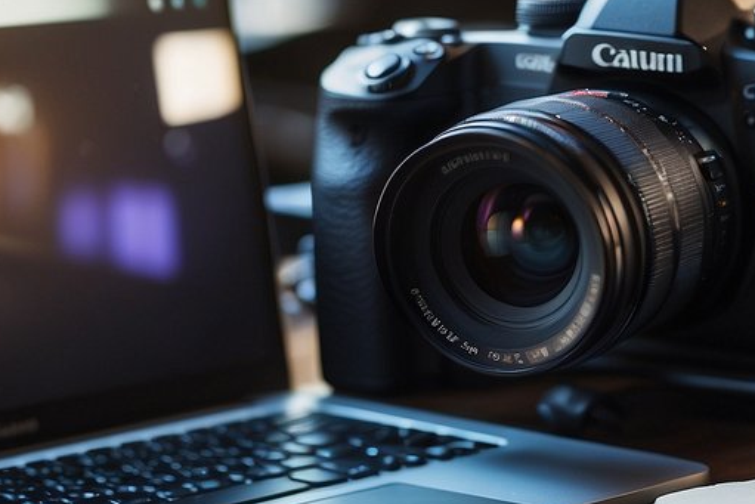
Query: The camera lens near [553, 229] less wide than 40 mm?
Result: no
